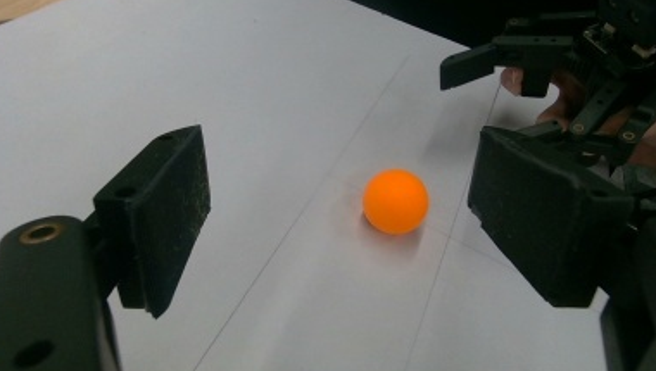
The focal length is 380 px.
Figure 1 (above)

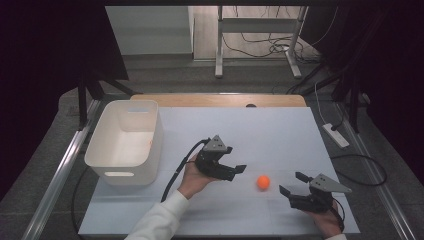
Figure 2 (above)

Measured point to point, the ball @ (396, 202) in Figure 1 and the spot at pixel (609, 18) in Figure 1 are 17.3 cm apart.
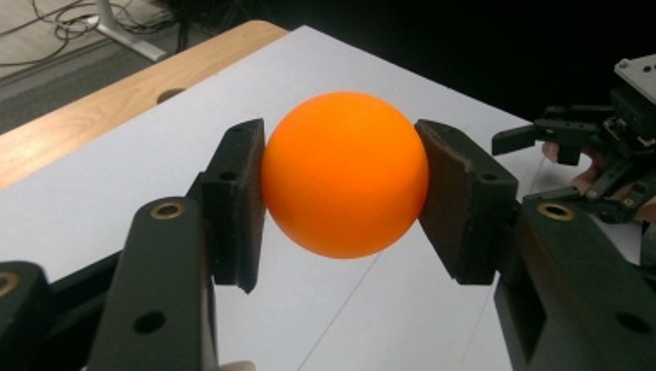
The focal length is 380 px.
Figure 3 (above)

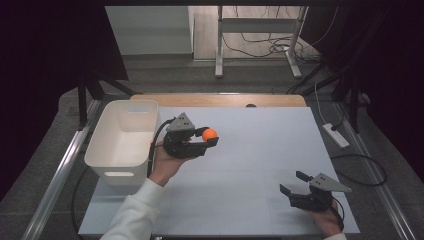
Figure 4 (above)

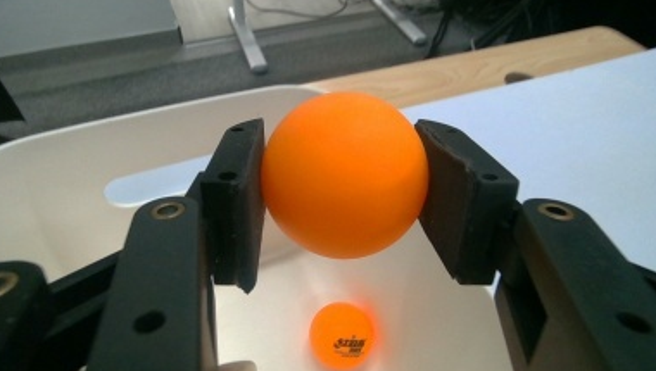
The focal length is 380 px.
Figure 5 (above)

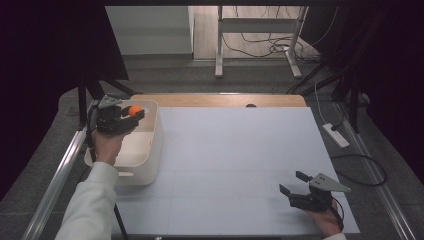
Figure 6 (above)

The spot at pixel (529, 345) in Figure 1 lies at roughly 21.7 cm from the camera.
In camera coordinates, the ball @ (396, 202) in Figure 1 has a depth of 21.9 cm.
